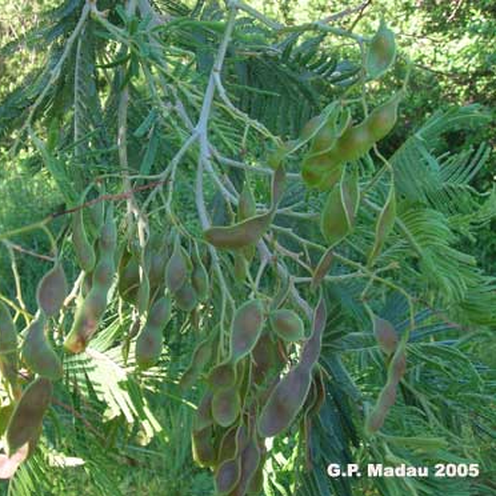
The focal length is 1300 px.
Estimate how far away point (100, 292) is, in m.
0.68
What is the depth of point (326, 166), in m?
0.63
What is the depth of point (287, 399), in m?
0.65
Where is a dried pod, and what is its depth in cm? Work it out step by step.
Position in the image: (384, 224)
Opposite edges: (370, 266), (394, 184)
Size in the image = √((394 − 370)² + (266 − 184)²) = 85 px
Real size ≈ 4.2 cm
Depth = focal length × real size / size in the image = 1300 × 4.2 / 85 = 64.2 cm
